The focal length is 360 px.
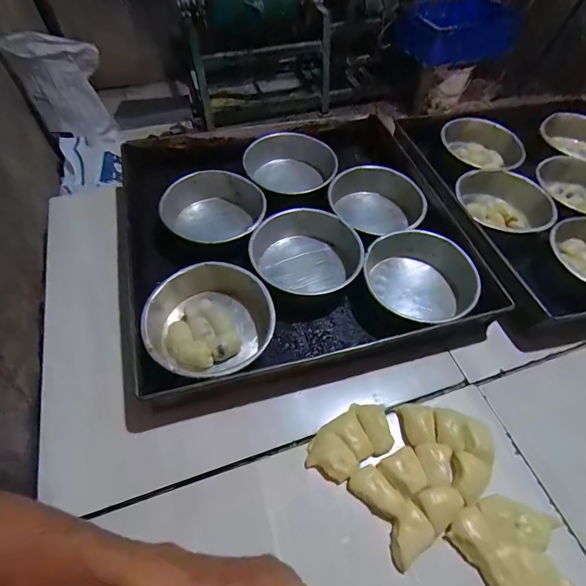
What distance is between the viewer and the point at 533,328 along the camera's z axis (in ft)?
1.606

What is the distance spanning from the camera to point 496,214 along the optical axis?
610 mm

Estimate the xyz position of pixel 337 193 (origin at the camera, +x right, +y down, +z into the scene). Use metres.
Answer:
(0.077, -0.174, 0.637)

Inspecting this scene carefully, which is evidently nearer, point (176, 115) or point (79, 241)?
point (79, 241)

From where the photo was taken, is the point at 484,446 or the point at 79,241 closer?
the point at 484,446

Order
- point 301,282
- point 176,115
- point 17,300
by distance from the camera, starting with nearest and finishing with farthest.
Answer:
point 301,282
point 17,300
point 176,115

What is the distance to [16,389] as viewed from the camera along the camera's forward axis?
895 mm

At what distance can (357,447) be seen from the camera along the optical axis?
0.396 m

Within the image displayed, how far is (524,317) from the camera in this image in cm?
50.0

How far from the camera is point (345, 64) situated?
244.7 centimetres

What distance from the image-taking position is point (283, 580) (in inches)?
10.31

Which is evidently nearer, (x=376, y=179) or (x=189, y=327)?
(x=189, y=327)

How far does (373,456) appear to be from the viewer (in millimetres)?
401

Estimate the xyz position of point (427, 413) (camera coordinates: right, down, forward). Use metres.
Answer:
(0.155, 0.140, 0.421)

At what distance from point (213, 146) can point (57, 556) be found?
0.596 meters

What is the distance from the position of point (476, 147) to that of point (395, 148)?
0.165 meters

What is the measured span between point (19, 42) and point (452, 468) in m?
1.884

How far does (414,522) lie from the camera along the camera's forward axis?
0.361 meters

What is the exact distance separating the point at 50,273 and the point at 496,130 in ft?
5.430

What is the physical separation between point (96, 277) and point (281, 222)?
132.7 cm

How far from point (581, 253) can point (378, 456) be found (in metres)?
0.466

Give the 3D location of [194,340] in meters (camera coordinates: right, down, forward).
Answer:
(-0.123, 0.060, 0.452)

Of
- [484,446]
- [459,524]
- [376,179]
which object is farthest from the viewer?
[376,179]
